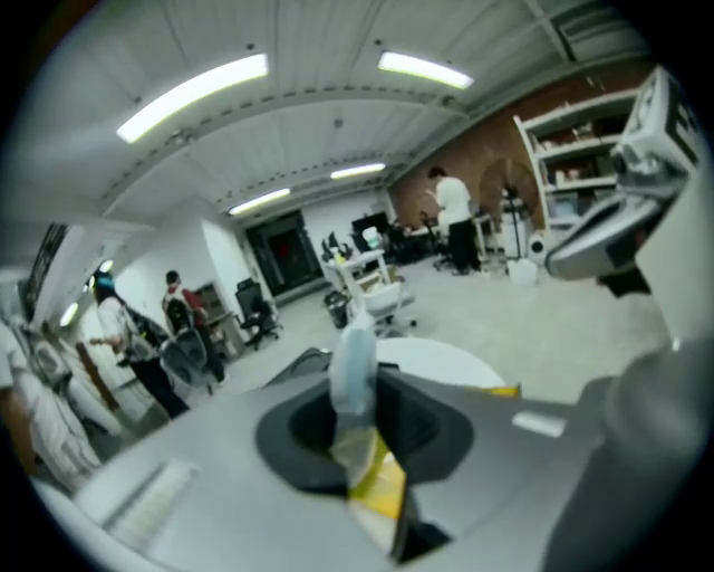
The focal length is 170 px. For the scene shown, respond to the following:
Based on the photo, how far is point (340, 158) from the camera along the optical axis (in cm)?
301.5

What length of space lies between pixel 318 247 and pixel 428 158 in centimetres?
374.4

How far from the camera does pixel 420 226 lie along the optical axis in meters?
4.46

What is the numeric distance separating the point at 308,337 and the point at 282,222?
3.71 meters

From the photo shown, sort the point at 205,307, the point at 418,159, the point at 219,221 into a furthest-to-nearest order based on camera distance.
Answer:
the point at 418,159
the point at 219,221
the point at 205,307

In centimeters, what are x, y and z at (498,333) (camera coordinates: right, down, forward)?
(105.2, 35.0, 103.0)

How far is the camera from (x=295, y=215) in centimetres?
445.0

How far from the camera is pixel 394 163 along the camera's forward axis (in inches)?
141.21

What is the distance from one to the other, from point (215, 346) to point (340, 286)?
99.45 inches

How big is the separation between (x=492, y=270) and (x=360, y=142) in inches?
126.67

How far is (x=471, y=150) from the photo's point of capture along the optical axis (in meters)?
2.28

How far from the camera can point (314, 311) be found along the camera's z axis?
121.38 inches

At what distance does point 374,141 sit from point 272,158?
1961 mm

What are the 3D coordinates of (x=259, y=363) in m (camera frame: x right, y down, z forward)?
(-1.266, 0.975, 1.849)

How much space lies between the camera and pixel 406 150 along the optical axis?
337.6 centimetres

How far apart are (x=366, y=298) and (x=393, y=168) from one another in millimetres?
4647

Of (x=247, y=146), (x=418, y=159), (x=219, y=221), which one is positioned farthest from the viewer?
(x=418, y=159)

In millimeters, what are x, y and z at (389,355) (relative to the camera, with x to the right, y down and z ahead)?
(77, 171, 396)

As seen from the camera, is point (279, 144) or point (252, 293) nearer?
point (279, 144)

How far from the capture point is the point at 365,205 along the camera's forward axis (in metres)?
4.99

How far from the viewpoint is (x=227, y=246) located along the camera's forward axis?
2803 mm

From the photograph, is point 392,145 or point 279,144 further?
point 392,145

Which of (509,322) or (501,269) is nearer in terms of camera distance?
(509,322)
